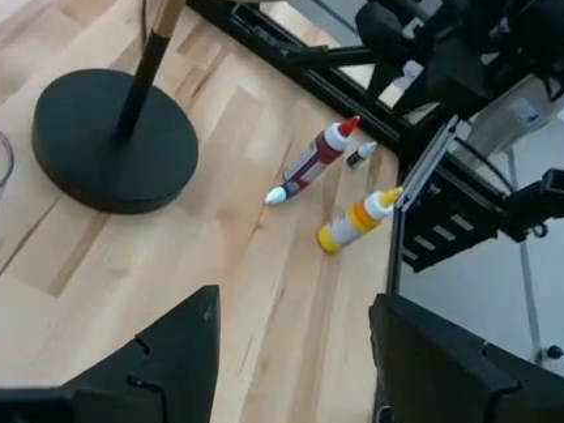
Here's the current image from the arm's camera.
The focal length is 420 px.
### Not the length, the width: how wide is the yellow bottle near (x=354, y=222) in centimetres?
About 3.5 cm.

### Measure the straight-line distance from the yellow bottle near (x=354, y=222) to the red bottle near (x=316, y=156). (in centimetres)
About 8.5 cm.

